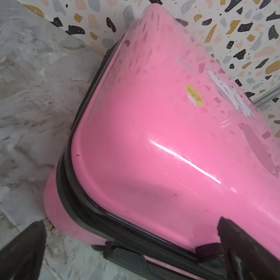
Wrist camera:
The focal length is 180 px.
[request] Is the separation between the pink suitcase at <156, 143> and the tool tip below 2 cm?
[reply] no
